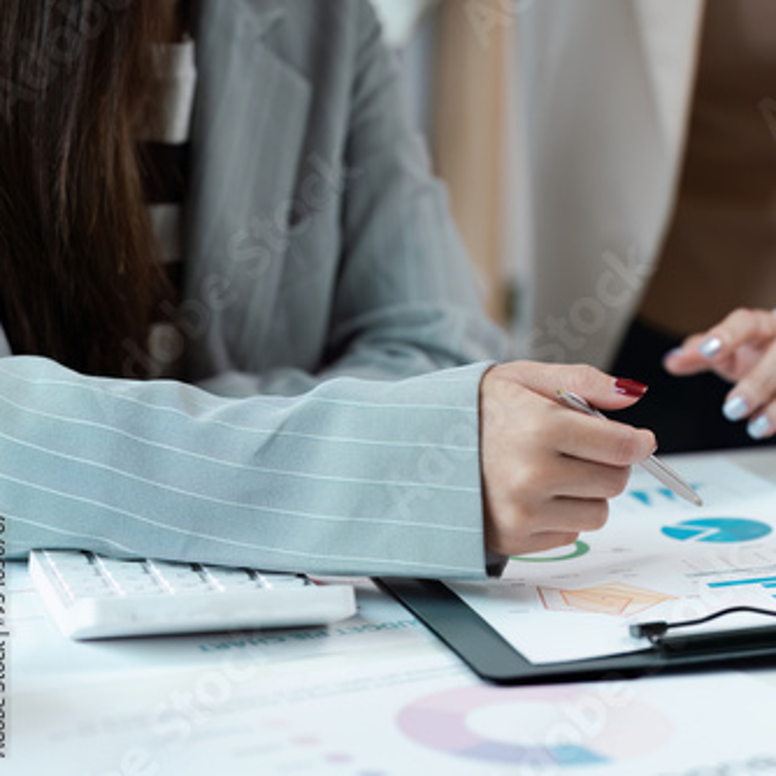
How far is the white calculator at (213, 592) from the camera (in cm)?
61.6
